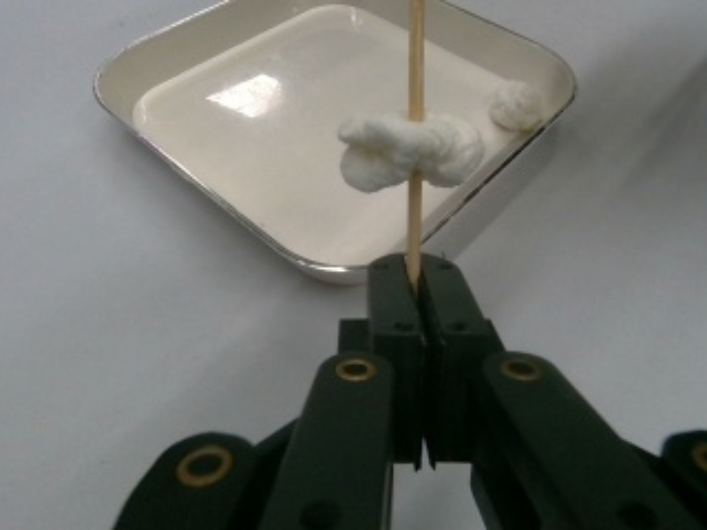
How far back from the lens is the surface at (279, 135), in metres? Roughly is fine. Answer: 0.19 m
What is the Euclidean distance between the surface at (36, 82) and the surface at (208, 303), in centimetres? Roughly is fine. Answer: 15 cm
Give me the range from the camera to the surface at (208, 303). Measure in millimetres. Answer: 150 mm
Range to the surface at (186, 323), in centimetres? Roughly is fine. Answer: 15 cm
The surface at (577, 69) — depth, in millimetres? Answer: 229 mm
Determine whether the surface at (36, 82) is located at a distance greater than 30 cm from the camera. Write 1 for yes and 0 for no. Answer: 0
